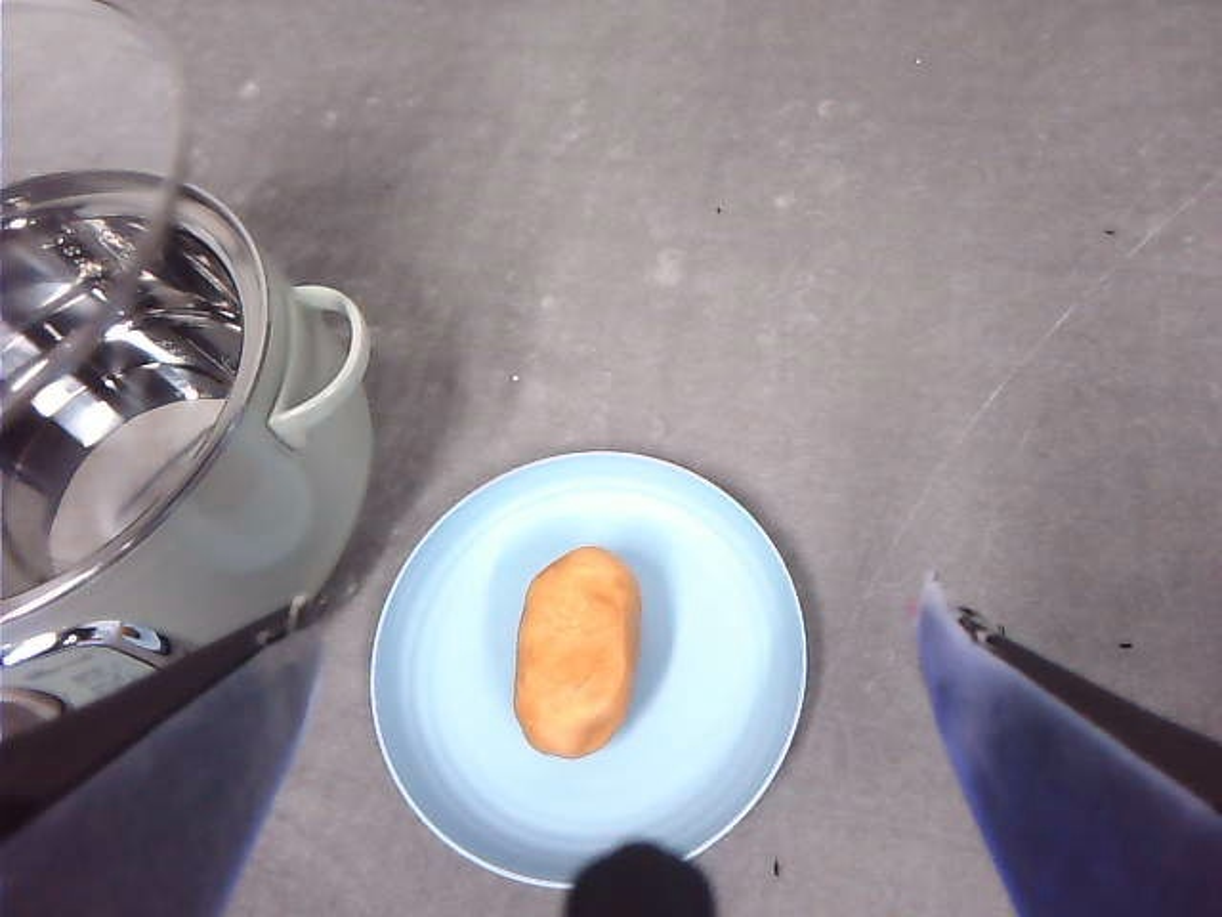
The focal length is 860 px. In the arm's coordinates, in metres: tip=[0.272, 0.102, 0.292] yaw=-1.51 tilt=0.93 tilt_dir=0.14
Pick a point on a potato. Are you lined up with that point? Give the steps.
Potato: pixel (579, 631)
Going straight down, the gripper lands at: (683, 858)
Error right in the image ≈ -0.039 m
Error up in the image ≈ 0.080 m
Image right, in the arm's axes = (cos(yaw), sin(yaw)) = (cos(-1.51), sin(-1.51)) = (0.061, -0.998)
Image up, in the arm's axes = (-sin(yaw), cos(yaw)) = (0.998, 0.061)
Move = error right × image right + error up × image up = -0.039 × (0.061, -0.998) + 0.080 × (0.998, 0.061) = (0.077, 0.044) m
Target = tip + move = (0.272, 0.102) + (0.077, 0.044) = (0.349, 0.146) m
Length of the move = √(0.077² + 0.044²) = 0.089 m
Lined up (within 0.02 m)? 0.089 ≥ 0.02, so no
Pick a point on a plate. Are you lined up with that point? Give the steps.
Plate: pixel (697, 749)
Going straight down, the gripper lands at: (683, 858)
Error right in the image ≈ 0.008 m
Error up in the image ≈ 0.044 m
Image right, in the arm's axes = (cos(yaw), sin(yaw)) = (cos(-1.51), sin(-1.51)) = (0.061, -0.998)
Image up, in the arm's axes = (-sin(yaw), cos(yaw)) = (0.998, 0.061)
Move = error right × image right + error up × image up = 0.008 × (0.061, -0.998) + 0.044 × (0.998, 0.061) = (0.044, -0.005) m
Target = tip + move = (0.272, 0.102) + (0.044, -0.005) = (0.316, 0.097) m
Length of the move = √(0.044² + (-0.005)²) = 0.044 m
Lined up (within 0.02 m)? 0.044 ≥ 0.02, so no
